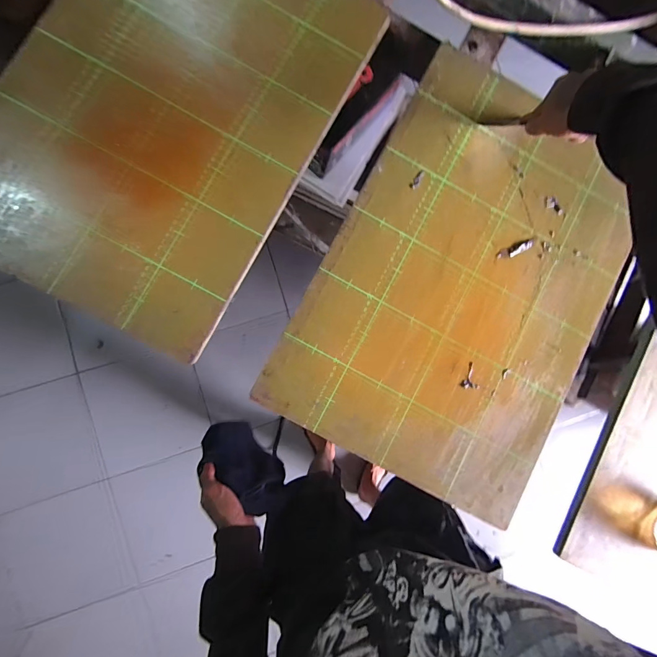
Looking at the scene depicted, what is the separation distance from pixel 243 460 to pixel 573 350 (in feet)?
1.805

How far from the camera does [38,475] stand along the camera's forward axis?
4.417ft

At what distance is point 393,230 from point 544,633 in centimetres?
43.8

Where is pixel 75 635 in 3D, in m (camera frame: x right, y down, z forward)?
(-0.885, 1.074, 1.234)

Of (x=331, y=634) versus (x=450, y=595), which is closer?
(x=450, y=595)

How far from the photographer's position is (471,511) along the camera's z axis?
1.593ft

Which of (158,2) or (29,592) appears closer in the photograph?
(158,2)

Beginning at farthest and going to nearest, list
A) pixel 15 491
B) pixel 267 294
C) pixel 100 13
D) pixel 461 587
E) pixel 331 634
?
pixel 15 491
pixel 267 294
pixel 100 13
pixel 331 634
pixel 461 587

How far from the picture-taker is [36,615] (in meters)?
1.234

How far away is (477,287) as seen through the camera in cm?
51.1

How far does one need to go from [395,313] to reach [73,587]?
5.335 ft

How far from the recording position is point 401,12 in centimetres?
55.5

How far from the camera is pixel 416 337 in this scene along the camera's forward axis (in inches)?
19.67

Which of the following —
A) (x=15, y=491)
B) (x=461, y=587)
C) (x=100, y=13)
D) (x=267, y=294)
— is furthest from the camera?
(x=15, y=491)

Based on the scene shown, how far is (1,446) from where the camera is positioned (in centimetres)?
129.3

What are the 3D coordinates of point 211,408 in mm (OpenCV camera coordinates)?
(-422, 290, 1276)

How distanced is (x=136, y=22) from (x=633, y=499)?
0.963 m

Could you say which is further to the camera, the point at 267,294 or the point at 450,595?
the point at 267,294

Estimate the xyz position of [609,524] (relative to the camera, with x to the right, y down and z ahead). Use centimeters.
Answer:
(39.9, 27.7, 50.0)

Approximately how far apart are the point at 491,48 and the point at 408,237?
13.01 inches

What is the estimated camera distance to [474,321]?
513mm

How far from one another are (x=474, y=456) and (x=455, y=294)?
0.230 m

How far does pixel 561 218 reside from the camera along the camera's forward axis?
51.9cm
